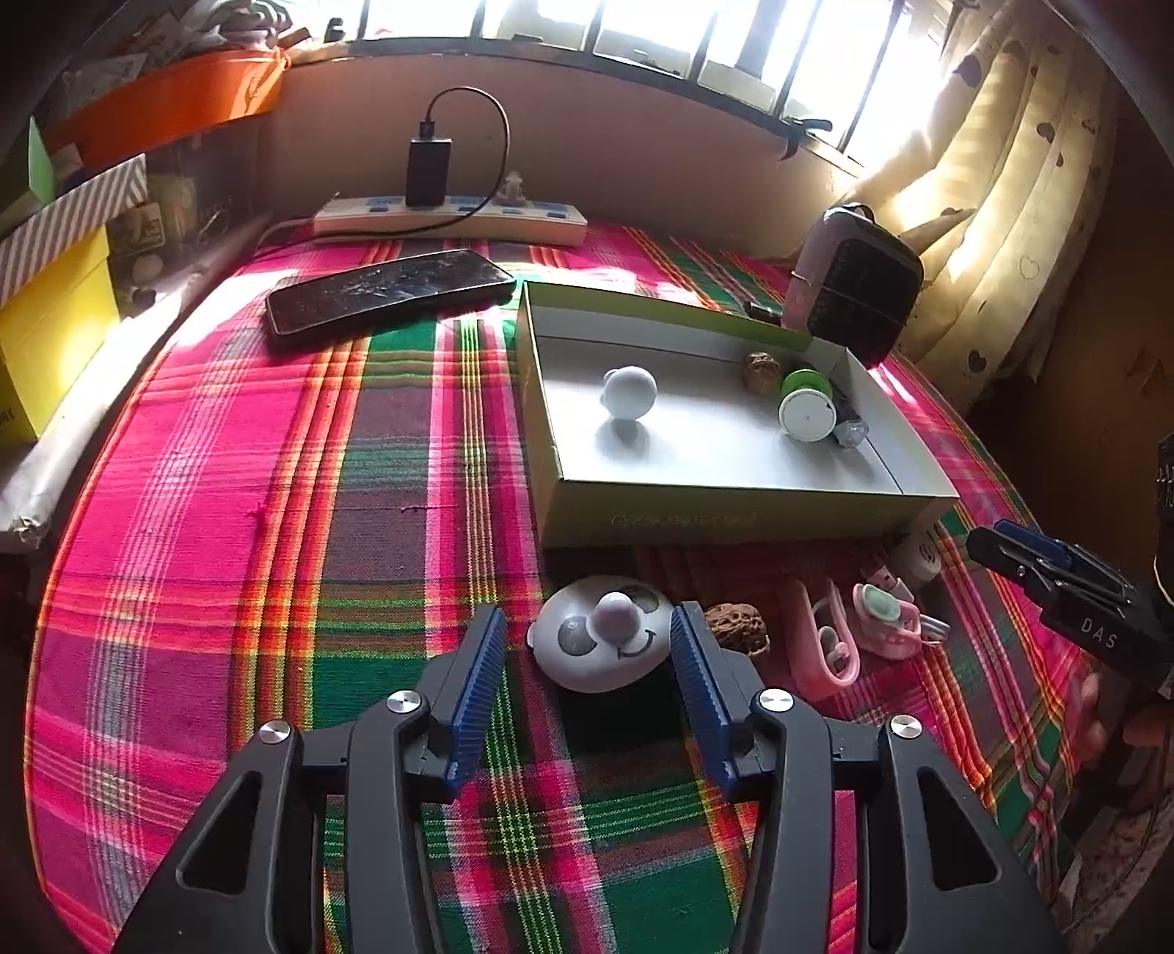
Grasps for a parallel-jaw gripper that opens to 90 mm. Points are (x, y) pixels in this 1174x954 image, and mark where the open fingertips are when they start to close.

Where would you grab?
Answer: [[771, 570], [847, 713]]

